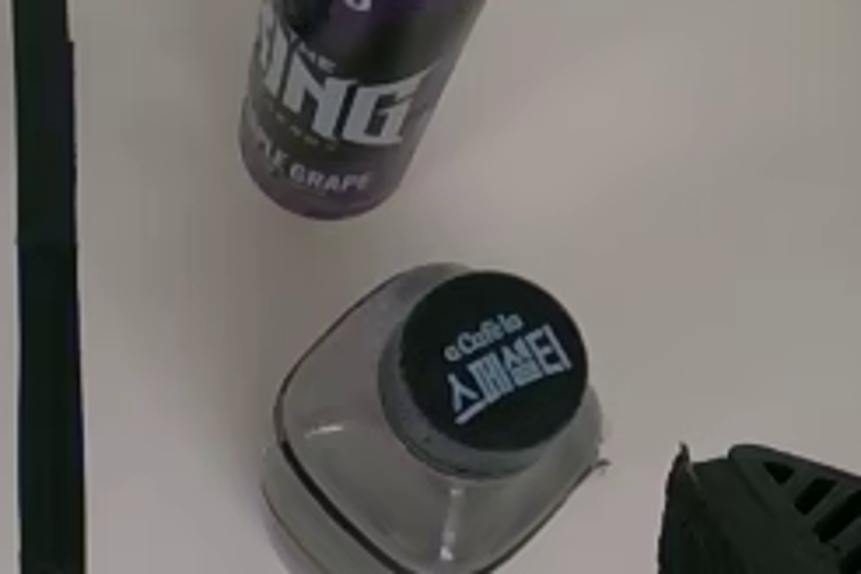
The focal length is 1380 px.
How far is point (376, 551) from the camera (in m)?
0.311
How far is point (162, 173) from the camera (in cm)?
45.1
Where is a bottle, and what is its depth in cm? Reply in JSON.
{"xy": [439, 414], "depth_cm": 26.9}
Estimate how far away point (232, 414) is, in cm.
43.3
